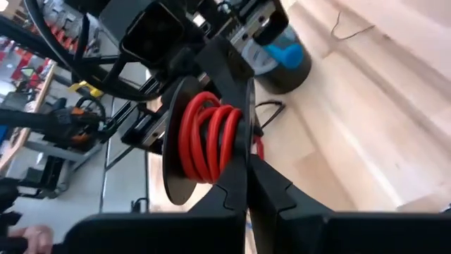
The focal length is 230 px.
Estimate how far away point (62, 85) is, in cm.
356.8
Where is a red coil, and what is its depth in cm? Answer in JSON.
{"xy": [202, 171], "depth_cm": 11.2}
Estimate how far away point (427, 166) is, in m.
0.252
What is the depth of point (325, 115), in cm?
35.4
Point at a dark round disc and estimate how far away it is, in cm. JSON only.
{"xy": [179, 185], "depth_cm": 11.2}
